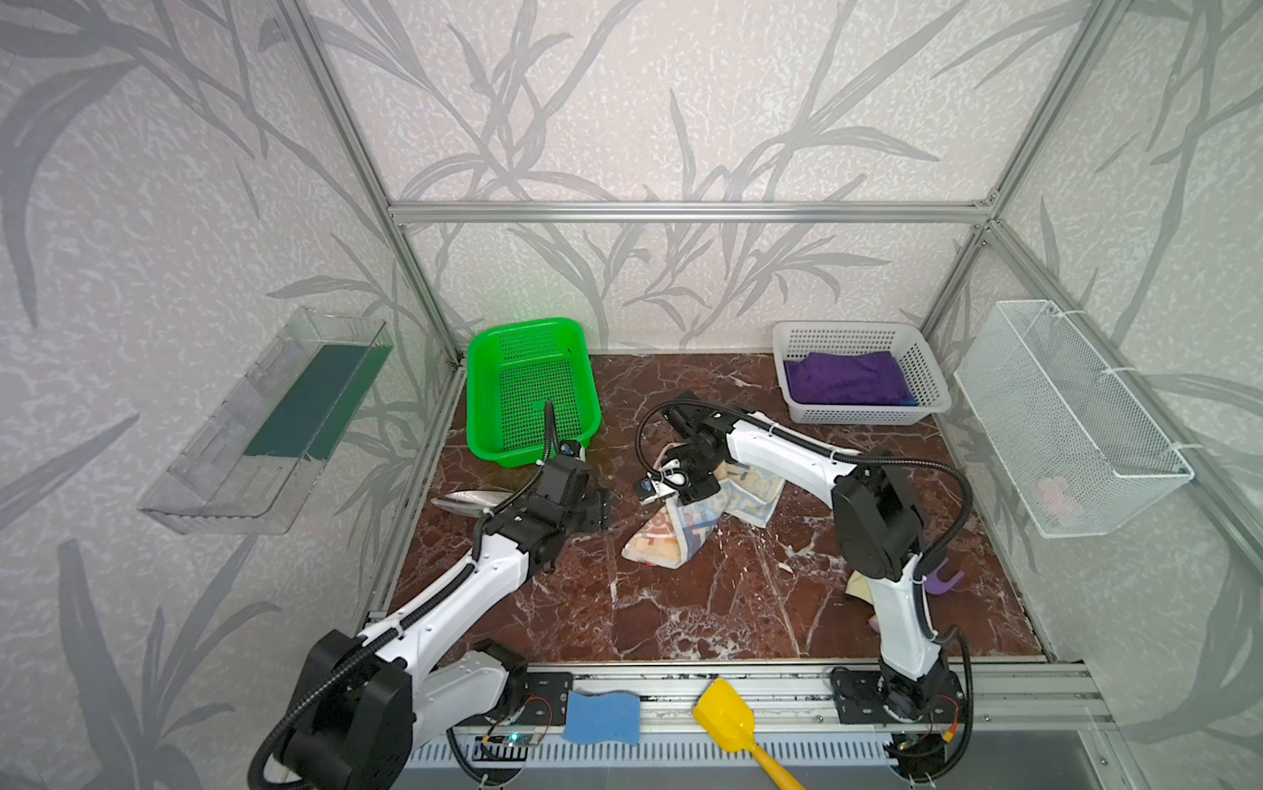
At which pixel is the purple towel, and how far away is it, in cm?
(871, 376), 115.2 cm
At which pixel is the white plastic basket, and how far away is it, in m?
(904, 340), 1.171 m
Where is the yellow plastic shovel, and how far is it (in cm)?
(723, 714), 72.9 cm
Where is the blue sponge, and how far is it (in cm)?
(592, 715), 71.3 cm
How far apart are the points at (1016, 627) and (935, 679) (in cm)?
29.5
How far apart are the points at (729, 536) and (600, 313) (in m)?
0.612
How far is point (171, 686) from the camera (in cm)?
56.3
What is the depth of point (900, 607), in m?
0.585
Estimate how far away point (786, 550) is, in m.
0.915
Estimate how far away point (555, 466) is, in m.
0.656
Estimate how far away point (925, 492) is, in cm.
99.5
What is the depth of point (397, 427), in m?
1.037
